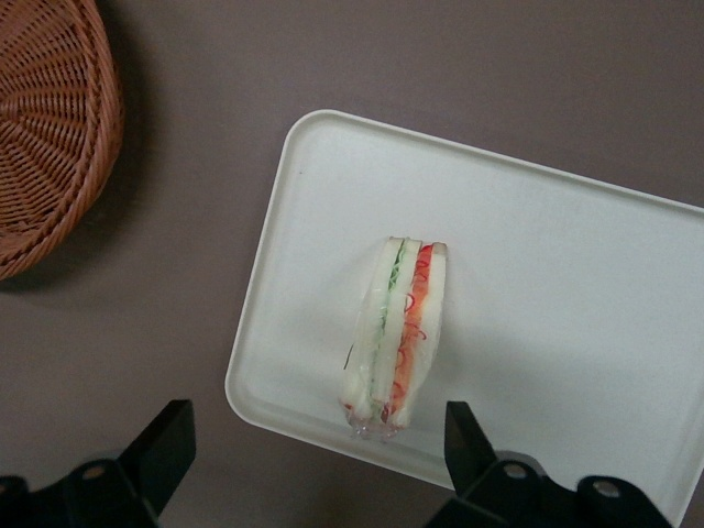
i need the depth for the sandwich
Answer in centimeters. about 28.6 cm
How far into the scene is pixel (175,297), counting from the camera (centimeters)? about 36.9 cm
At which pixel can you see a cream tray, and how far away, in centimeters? (551,275), 33.0 cm
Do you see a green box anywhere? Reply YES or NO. NO
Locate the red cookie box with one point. No red cookie box in view, so I can't say.
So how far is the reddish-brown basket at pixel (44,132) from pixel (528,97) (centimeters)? about 38.7 cm
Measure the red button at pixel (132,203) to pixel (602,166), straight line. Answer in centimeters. I don't see any red button in this image.
